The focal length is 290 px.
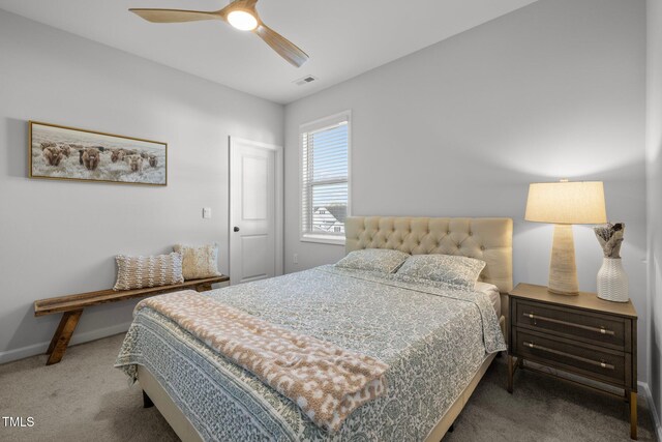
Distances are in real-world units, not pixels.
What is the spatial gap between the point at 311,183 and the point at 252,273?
148 cm

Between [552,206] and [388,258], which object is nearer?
[552,206]

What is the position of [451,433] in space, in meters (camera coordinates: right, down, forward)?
(0.64, 1.13, 1.56)

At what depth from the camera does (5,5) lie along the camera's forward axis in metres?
2.26

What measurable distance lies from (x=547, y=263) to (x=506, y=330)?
602 millimetres

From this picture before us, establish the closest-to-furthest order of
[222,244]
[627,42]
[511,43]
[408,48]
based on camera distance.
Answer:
[627,42], [511,43], [408,48], [222,244]

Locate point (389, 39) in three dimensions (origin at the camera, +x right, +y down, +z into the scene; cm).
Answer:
(54, -167, 269)

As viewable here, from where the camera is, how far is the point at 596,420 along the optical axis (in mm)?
1641

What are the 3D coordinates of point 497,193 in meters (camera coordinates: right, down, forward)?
(1.37, -0.23, 2.41)

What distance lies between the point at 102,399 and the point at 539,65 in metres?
3.85

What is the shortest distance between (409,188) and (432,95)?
2.99ft

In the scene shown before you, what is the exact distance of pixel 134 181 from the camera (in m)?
2.96

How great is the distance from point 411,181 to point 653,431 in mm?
2268

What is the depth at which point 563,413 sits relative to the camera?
1.71 meters

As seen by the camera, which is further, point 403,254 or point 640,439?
point 403,254

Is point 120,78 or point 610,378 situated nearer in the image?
point 610,378

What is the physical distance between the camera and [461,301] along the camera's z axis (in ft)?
5.93

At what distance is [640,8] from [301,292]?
2.86m

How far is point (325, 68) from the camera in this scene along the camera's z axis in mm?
3193

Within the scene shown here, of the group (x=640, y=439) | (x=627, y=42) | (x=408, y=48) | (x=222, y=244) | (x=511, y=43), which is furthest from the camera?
(x=222, y=244)

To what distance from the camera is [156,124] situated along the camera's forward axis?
3111 mm

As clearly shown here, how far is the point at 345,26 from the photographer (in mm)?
2479

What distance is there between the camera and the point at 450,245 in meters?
2.53
